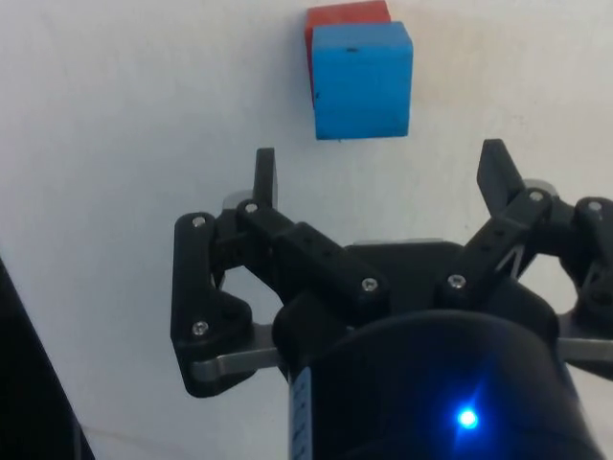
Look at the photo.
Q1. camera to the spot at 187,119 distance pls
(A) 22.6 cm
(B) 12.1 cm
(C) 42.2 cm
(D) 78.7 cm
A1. C

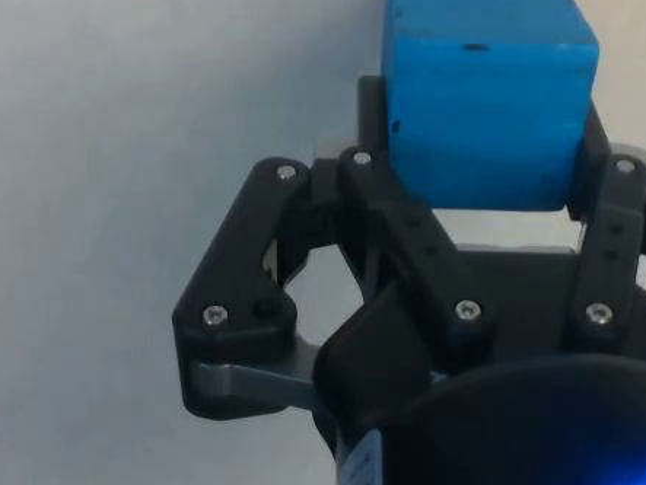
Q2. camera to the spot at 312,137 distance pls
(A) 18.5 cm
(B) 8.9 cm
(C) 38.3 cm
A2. C

